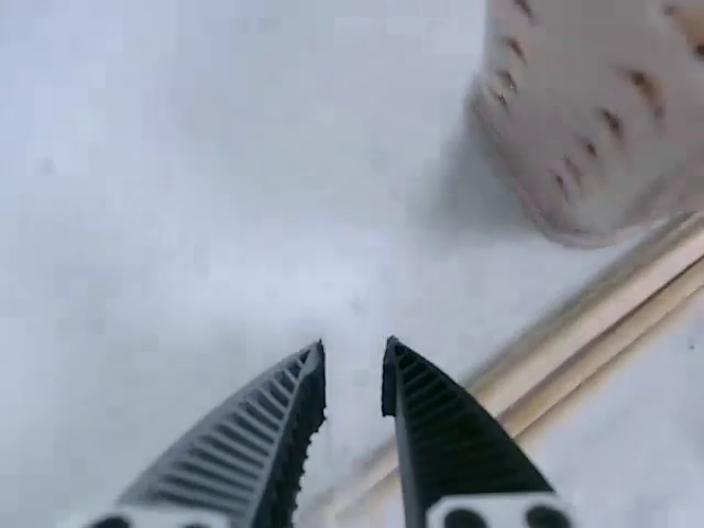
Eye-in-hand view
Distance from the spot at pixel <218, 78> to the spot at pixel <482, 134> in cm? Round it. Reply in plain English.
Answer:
About 10 cm, straight-line.
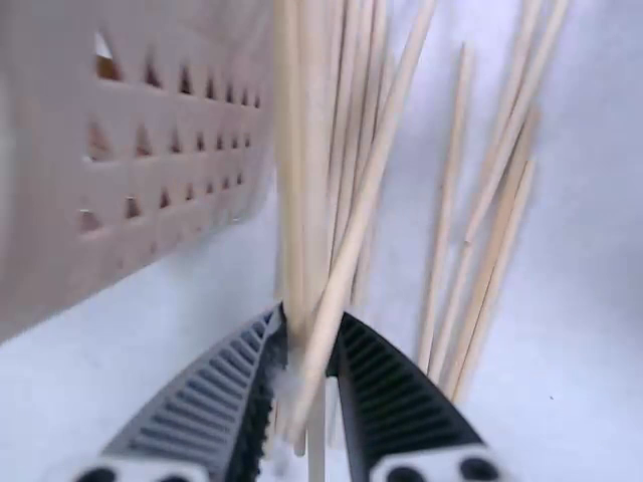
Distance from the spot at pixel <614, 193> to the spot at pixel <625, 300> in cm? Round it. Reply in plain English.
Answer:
About 5 cm, straight-line.
